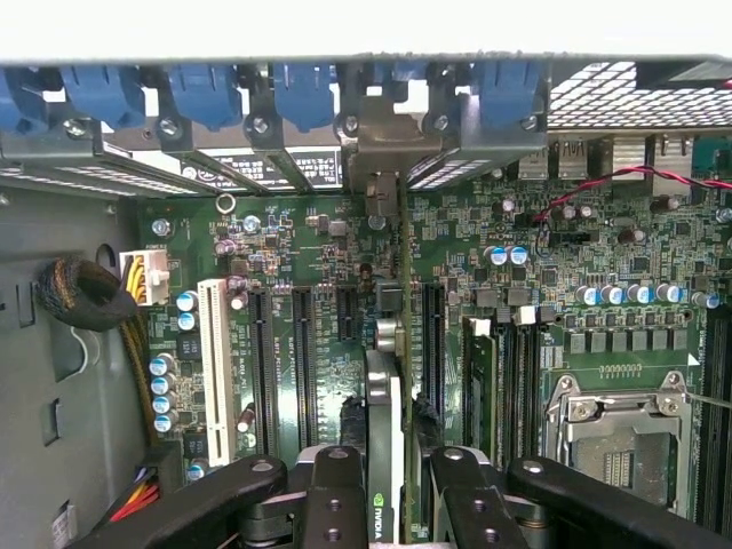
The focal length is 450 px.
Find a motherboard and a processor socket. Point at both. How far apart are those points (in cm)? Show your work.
Motherboard: at (553, 340), depth ≈ 22.1 cm
Processor socket: at (626, 439), depth ≈ 22.5 cm
Offset in the image plane ≈ 6.5 cm
Depth offset = 22.5 - 22.1 = 0.4 cm
Distance = √(offset in the image plane² + depth offset²) = √(6.5² + 0.4²) = 6.5 cm
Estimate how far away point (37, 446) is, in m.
0.148
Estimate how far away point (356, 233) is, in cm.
21.2
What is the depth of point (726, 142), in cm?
20.6
